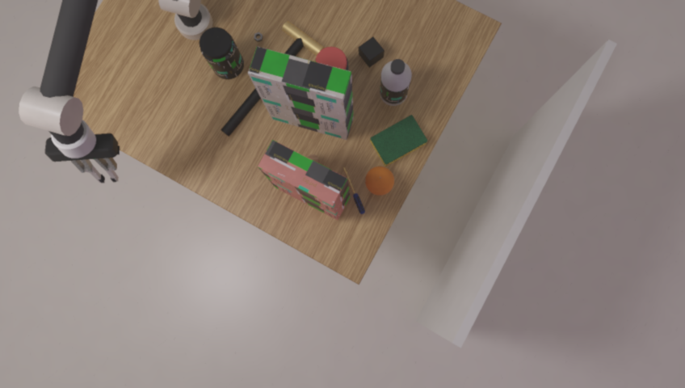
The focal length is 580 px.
From this vantage point, how far off is the block at x=371, y=52, in feet? A rough figure will do. Return JSON. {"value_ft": 4}
From this vantage point, how far off is the hammer at x=254, y=96, in feet? A rough figure will do. Return JSON. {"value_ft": 4}
From this vantage point, how far off is the sponge at x=398, y=141, in feet? A rough figure will do. Return JSON. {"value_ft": 4}
From this vantage point, how far off is pixel x=390, y=180, in feet? A rough figure will do. Return JSON. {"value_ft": 4}
